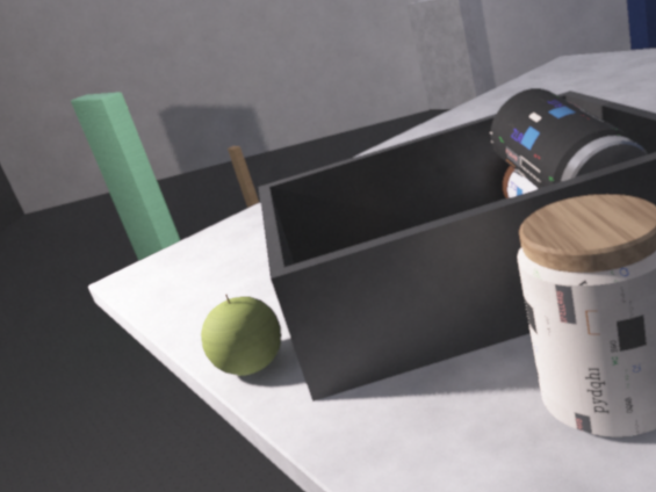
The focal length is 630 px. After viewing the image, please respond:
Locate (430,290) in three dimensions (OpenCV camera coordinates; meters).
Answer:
(0.082, 0.036, 0.508)

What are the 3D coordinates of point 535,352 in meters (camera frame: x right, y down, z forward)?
(0.140, 0.072, 0.429)

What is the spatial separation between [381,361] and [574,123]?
0.859 ft

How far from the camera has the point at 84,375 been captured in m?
1.974

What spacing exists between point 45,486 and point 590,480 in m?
1.474

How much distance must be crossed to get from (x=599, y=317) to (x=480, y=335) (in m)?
0.166

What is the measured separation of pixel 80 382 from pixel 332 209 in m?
1.506

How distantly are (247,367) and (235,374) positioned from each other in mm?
18

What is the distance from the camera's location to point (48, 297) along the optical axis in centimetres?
270.5

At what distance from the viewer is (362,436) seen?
1.559 ft

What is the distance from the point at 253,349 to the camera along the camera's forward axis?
1.839 ft

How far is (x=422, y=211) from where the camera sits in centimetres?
75.1

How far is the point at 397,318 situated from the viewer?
1.683 feet

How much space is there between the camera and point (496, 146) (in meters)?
0.641

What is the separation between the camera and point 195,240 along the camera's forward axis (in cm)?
98.7

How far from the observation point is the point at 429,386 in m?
0.508

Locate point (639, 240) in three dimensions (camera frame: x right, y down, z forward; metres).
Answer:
(0.174, -0.003, 0.356)

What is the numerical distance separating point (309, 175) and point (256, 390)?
0.856 ft
